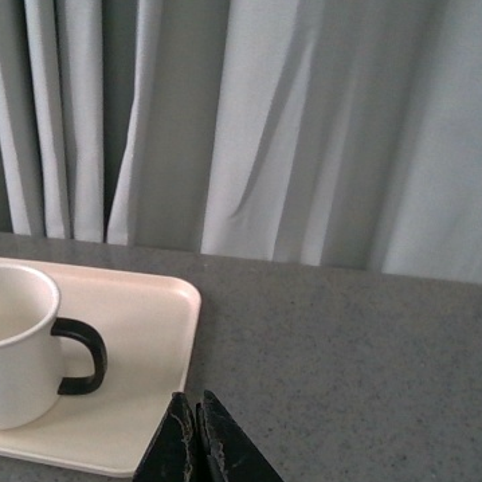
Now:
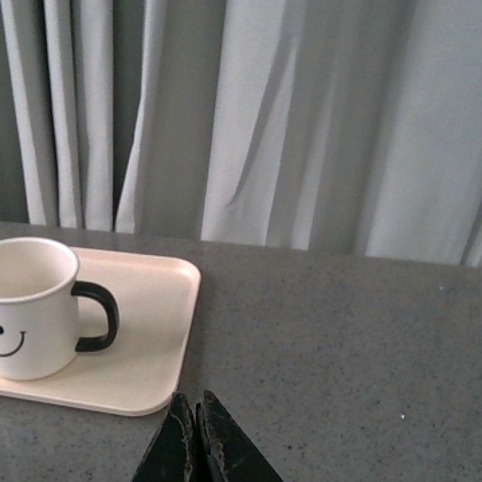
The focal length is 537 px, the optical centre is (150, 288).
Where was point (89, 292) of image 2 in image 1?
[71, 331]
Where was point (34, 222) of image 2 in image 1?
[18, 231]
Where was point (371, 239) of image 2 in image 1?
[390, 254]
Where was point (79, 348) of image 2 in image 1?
[62, 391]
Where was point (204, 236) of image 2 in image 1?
[205, 250]
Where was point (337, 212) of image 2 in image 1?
[353, 225]
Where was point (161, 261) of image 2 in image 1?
[157, 280]
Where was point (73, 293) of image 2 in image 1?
[53, 333]
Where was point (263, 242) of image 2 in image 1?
[271, 256]
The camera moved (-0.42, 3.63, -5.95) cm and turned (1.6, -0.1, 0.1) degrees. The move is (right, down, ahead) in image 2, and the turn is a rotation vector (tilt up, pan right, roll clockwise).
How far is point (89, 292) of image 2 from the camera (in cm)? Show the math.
Same point in image 1: (71, 331)
Lens distortion: small
Corrected for the turn = (71, 331) rotated by (-1.6, 0.1, -0.1) degrees = (72, 346)
Shift in y = 346 - 292 = 54 px
Pixels from centre = 346 - 288 = 58 px
Depth = (focal length × move down - pixels from centre × move ahead) / shift = (537 × 3.63 - 58 × (-5.95)) / 54 = (1949.31 - (-345.1)) / 54 = 2294.41 / 54 = 42.5 cm
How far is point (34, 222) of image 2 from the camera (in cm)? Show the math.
Same point in image 1: (18, 231)
Lens distortion: small
Corrected for the turn = (18, 231) rotated by (-1.6, 0.1, -0.1) degrees = (19, 246)
Shift in y = 246 - 222 = 24 px
Pixels from centre = 246 - 288 = -42 px
Depth = (focal length × move down - pixels from centre × move ahead) / shift = (537 × 3.63 - (-42) × (-5.95)) / 24 = (1949.31 - 249.9) / 24 = 1699.41 / 24 = 70.8 cm
